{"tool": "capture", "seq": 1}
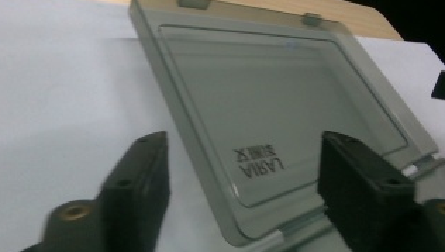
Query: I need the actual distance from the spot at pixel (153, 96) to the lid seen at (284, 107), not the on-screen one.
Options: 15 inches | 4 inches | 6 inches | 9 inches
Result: 4 inches
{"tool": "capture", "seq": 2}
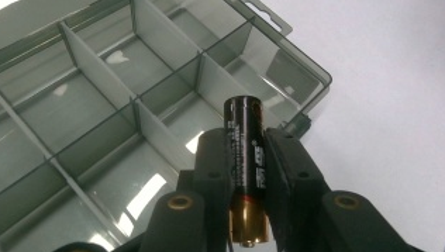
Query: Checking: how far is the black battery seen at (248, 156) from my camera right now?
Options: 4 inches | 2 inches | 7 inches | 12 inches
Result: 4 inches
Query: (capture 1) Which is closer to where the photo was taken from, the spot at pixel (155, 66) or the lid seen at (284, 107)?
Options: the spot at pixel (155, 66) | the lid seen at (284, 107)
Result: the spot at pixel (155, 66)
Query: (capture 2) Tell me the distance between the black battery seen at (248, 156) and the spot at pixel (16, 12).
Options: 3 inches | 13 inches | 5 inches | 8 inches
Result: 8 inches
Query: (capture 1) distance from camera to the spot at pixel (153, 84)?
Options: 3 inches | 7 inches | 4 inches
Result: 7 inches
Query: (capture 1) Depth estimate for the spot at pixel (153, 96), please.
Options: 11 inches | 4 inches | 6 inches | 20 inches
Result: 6 inches
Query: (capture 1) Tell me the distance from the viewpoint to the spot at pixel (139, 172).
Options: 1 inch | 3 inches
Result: 3 inches
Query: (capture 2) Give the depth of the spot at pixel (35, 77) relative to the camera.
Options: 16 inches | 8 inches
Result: 8 inches
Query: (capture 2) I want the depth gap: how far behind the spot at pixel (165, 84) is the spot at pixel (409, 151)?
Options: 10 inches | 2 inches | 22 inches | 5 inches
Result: 2 inches
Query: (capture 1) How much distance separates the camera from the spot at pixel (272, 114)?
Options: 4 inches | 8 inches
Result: 8 inches
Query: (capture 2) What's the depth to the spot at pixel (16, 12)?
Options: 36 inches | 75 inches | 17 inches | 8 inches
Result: 8 inches
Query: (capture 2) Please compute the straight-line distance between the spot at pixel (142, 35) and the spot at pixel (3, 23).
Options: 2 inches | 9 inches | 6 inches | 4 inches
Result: 4 inches
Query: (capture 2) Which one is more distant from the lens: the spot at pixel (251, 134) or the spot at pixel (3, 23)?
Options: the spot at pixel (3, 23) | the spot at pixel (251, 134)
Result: the spot at pixel (3, 23)
